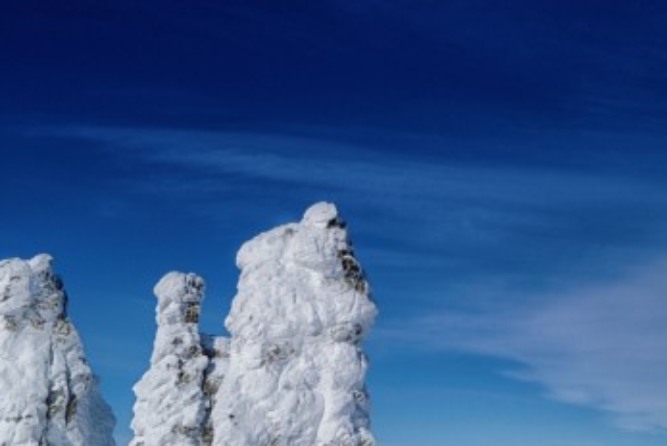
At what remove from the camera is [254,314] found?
3423 cm

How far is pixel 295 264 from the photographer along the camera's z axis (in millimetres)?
34733

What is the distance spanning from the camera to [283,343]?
33.8 meters

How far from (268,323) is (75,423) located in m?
17.2

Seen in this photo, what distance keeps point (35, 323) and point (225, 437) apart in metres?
18.9

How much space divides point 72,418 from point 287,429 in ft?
58.6

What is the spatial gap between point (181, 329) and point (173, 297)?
1.43m

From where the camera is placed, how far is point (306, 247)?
1365 inches

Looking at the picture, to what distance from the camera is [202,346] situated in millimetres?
40711

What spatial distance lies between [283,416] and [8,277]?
21.0 meters

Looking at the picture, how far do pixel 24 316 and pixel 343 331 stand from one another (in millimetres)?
20741

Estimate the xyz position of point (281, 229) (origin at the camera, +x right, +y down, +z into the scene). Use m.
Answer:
(-1.87, 0.32, 35.94)

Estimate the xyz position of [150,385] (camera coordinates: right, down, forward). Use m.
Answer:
(-7.40, 6.75, 39.43)

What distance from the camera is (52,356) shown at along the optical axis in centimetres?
4714

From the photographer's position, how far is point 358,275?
34546mm

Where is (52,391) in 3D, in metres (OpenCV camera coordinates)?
(-13.24, 8.17, 46.61)

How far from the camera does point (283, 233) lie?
1409 inches

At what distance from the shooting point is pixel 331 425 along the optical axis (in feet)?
107
